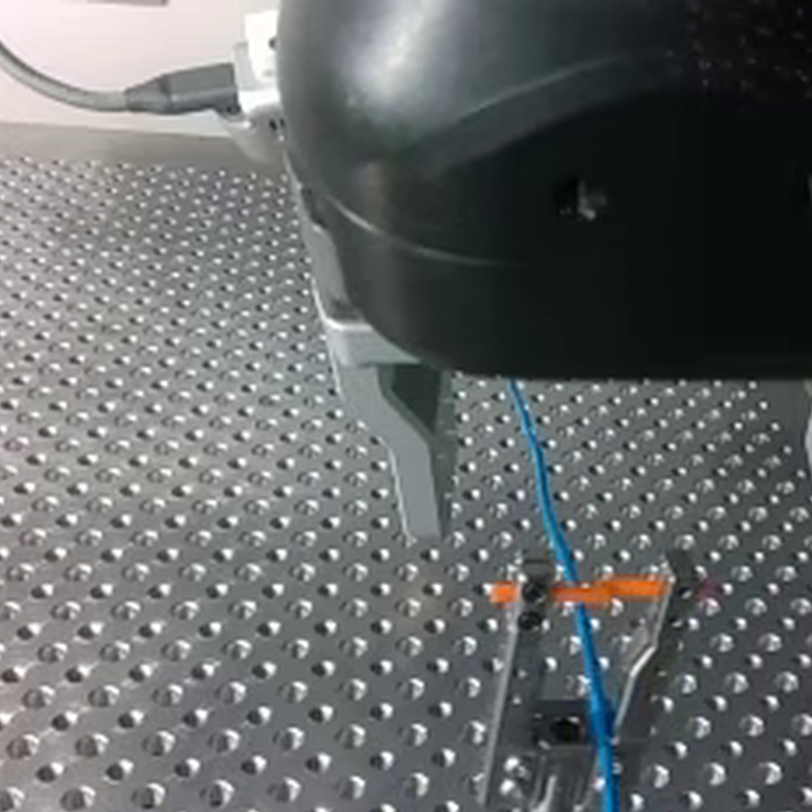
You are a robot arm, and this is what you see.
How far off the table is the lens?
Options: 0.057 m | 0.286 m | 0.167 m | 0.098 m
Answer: 0.286 m
